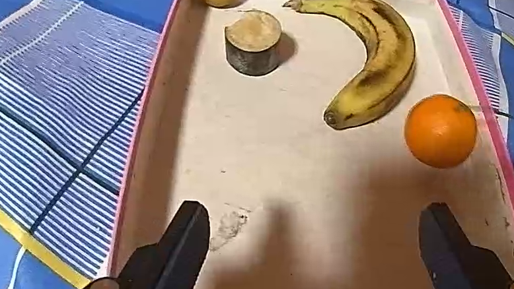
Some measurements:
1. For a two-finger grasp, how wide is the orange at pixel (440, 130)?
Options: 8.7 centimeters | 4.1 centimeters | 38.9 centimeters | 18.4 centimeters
4.1 centimeters
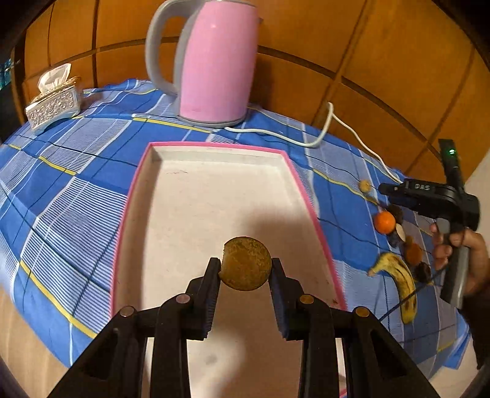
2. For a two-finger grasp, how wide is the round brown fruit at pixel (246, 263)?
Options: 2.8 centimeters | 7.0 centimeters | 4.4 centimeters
2.8 centimeters
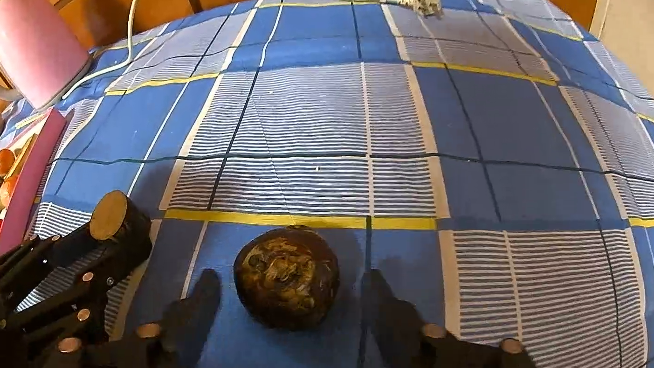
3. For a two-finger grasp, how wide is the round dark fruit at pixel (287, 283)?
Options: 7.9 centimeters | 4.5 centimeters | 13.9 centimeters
4.5 centimeters
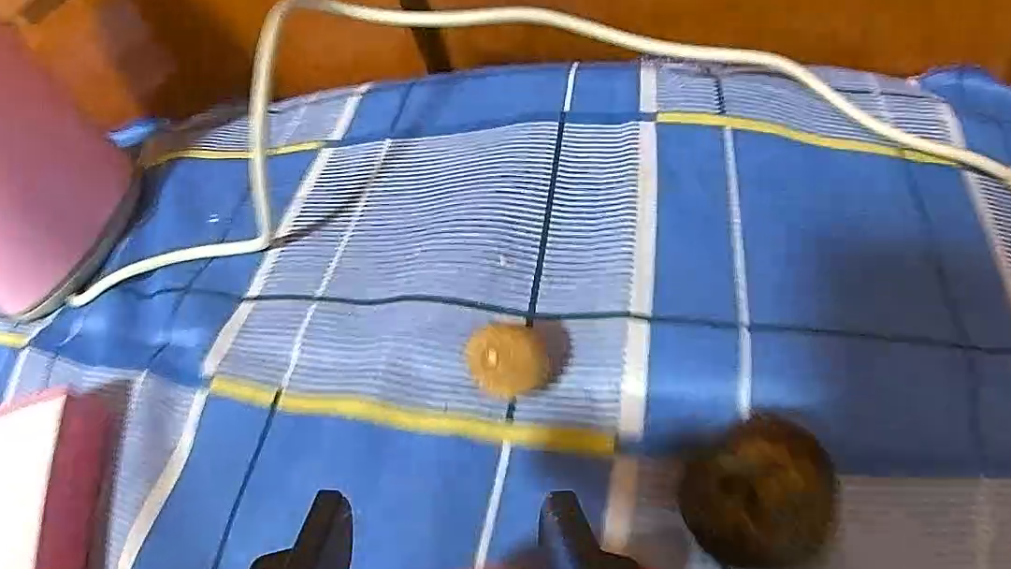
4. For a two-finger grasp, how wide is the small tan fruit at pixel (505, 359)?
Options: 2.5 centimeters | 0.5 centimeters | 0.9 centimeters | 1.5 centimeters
2.5 centimeters
